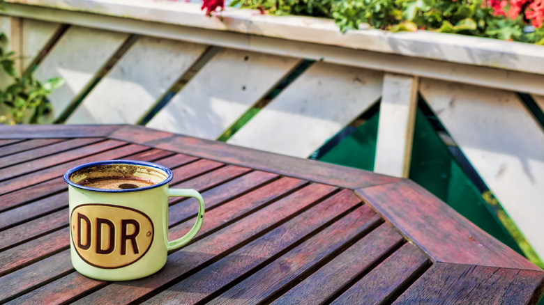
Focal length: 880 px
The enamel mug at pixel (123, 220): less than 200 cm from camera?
yes
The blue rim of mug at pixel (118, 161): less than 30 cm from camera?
no
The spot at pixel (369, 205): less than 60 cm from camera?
no
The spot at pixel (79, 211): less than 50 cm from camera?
no
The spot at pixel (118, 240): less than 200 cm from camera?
yes
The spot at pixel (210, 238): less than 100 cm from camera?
yes
